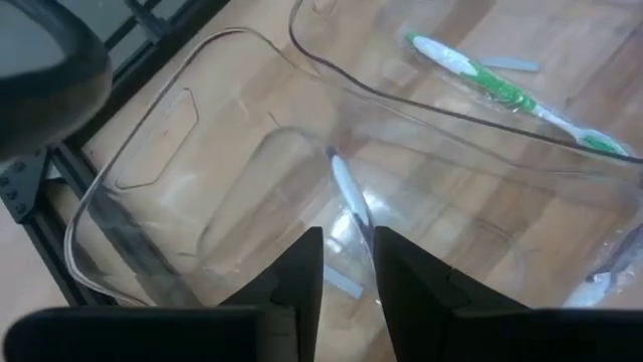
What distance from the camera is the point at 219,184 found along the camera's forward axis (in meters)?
0.285

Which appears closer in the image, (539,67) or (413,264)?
(413,264)

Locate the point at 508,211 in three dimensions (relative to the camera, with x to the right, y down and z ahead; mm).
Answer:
(135, 20, 235)

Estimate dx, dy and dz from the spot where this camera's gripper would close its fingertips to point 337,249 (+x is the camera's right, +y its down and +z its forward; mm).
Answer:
(0, 32, 141)

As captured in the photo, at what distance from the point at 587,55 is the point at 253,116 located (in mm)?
280

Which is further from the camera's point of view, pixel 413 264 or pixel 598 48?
pixel 598 48

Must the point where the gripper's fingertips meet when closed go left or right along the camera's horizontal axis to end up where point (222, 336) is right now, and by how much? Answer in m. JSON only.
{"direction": "left", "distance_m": 0.021}

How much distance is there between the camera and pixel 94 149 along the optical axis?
326 mm

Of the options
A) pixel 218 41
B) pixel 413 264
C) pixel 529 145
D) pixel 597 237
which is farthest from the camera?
pixel 218 41

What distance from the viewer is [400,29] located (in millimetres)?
295

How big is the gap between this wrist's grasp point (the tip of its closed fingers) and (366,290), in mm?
144

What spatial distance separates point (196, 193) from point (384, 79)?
0.193m

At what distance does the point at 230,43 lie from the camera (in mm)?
327

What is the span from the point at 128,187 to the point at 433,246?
0.900 ft

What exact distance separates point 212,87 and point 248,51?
51mm

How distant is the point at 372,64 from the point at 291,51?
0.260ft

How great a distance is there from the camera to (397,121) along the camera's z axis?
0.889ft

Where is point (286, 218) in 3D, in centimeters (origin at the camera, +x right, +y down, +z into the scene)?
(-3.0, 2.8, 26.6)

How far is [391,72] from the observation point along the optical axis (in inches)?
11.20

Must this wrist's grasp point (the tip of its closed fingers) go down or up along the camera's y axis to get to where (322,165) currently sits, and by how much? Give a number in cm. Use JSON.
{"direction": "up", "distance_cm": 3.5}

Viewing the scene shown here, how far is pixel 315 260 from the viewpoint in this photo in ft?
0.263

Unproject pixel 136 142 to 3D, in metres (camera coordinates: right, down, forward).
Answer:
(-0.183, -0.041, 0.315)

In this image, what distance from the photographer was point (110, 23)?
0.339m

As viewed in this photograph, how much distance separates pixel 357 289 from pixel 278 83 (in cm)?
19.4

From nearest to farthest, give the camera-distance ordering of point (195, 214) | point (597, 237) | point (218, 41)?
point (597, 237) → point (195, 214) → point (218, 41)

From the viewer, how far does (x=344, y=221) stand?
10.08 inches
